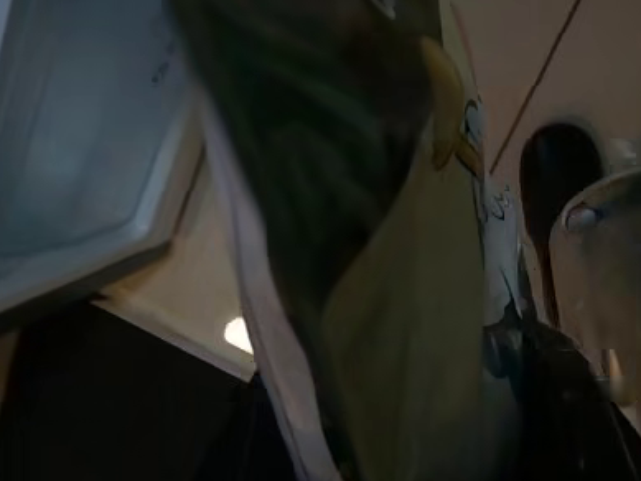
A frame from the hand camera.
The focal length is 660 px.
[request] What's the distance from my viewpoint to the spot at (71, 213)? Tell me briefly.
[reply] Roughly 49.1 centimetres.
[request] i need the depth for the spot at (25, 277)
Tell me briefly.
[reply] Estimated at 43.0 centimetres.
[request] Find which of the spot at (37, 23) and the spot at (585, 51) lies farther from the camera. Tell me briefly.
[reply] The spot at (585, 51), by depth.
